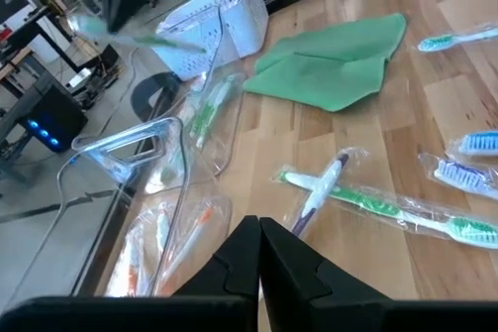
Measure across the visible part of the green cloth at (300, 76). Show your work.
Actual size ≈ 18.7 cm
Edge pixels: (245, 90), (391, 54)
Size in the image = sqrt((391 - 245)^2 + (90 - 54)^2) = 150 px
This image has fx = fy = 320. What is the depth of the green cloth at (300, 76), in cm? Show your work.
Distance from the camera = focal length * actual size / size in the image = 320 * 18.7 / 150 = 39.9 cm
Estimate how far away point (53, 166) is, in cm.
308.2
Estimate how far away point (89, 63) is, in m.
4.06
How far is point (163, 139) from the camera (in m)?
0.32
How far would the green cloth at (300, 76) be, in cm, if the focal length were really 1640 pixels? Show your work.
Distance from the camera = focal length * actual size / size in the image = 1640 * 18.7 / 150 = 204.5 cm
